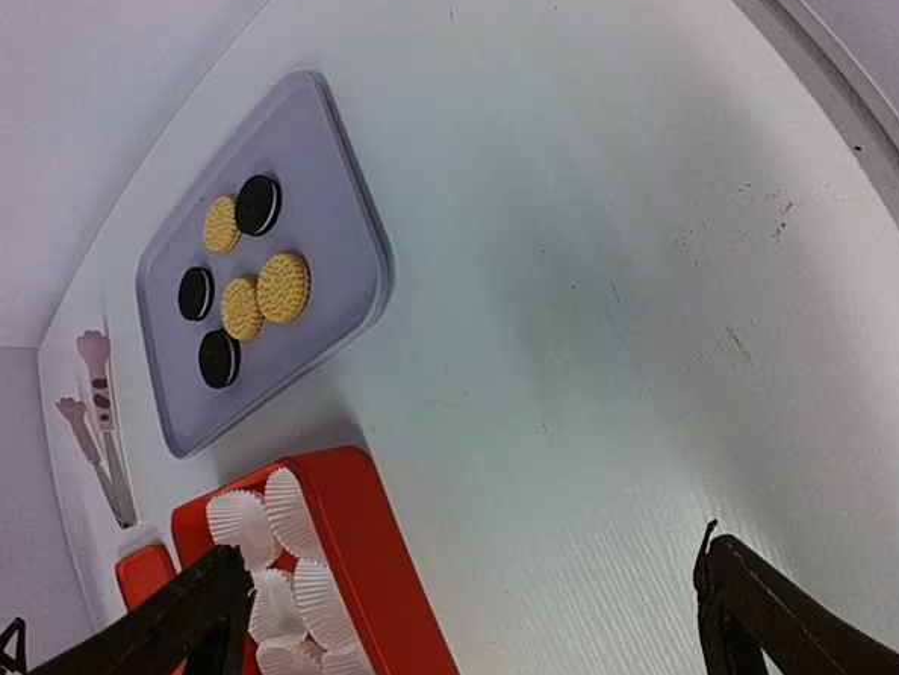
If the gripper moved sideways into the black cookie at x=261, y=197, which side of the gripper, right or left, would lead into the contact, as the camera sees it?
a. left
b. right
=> a
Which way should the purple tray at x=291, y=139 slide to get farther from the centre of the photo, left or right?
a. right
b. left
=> b
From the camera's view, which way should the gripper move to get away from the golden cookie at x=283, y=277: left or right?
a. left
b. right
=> b
